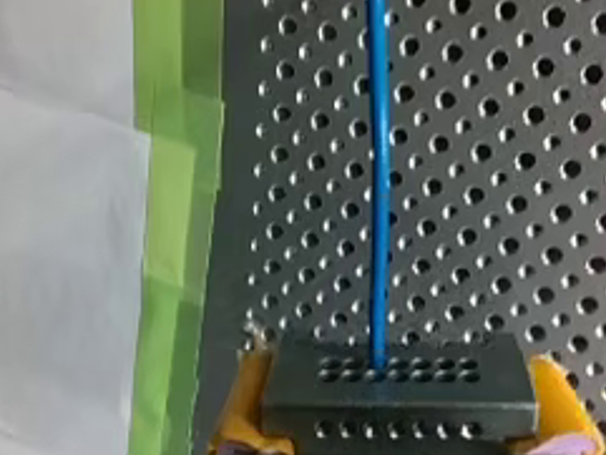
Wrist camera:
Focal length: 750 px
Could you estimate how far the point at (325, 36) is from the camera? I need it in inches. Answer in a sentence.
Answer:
Measured from the camera, the point at (325, 36) is 14.1 inches away.
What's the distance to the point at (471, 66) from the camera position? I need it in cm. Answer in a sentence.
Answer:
The camera is separated from the point at (471, 66) by 33.0 centimeters.
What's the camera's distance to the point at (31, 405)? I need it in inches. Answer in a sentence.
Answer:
The point at (31, 405) appears at a camera distance of 20.6 inches.
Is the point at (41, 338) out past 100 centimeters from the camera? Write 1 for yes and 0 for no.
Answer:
0
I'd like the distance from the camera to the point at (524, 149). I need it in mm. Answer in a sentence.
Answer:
From the viewpoint of this photo, the point at (524, 149) is 330 millimeters away.
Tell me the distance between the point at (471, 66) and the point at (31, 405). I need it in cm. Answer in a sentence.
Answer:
The direct distance between the point at (471, 66) and the point at (31, 405) works out to 37.0 centimeters.
